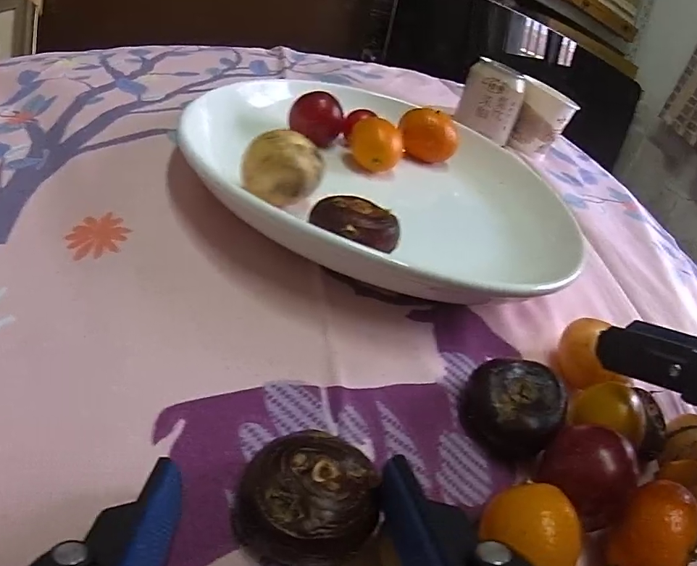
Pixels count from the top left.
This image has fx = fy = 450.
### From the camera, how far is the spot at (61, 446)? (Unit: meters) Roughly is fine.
Its depth is about 0.11 meters.

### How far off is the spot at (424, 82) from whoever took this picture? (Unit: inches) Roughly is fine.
Estimated at 24 inches.

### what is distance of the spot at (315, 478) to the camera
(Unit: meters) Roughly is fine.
The spot at (315, 478) sits about 0.11 meters away.

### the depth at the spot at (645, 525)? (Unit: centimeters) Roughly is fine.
About 11 centimeters from the camera.

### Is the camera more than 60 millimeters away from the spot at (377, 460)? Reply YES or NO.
YES.

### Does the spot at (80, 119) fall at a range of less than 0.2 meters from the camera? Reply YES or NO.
NO.

